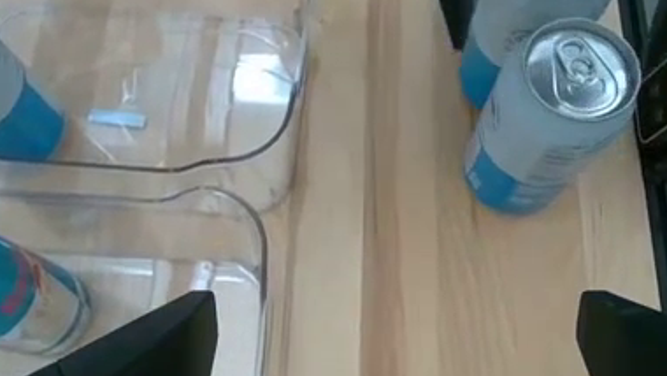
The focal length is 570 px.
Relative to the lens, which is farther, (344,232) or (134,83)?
(134,83)

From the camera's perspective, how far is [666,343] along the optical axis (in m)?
0.08

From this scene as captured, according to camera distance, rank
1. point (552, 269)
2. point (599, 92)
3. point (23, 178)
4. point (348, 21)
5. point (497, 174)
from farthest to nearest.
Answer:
point (348, 21), point (23, 178), point (552, 269), point (497, 174), point (599, 92)

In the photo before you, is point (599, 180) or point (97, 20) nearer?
point (599, 180)

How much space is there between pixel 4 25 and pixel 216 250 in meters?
0.23

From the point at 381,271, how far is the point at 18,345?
0.666 ft

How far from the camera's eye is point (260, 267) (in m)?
0.35

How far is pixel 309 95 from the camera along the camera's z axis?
39.7 cm

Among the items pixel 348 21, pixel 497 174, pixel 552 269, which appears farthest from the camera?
pixel 348 21

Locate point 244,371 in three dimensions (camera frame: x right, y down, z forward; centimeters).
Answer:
(-5.2, 10.8, 33.1)

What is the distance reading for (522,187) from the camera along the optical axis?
312 mm

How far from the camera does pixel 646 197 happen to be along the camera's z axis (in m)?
0.36

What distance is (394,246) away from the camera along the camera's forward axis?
0.36 m

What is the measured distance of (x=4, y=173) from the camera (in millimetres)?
381

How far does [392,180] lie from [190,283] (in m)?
0.14

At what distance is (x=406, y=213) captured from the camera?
1.195ft

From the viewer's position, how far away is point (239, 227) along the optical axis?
1.193 feet

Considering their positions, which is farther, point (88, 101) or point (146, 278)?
point (88, 101)

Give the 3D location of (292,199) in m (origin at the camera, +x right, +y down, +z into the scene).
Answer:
(-0.026, 0.008, 0.370)

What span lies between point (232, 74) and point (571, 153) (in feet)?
0.78

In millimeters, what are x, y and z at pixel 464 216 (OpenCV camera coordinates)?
(84, 19, 362)

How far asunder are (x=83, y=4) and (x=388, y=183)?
261 mm

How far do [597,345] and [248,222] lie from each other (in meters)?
0.28
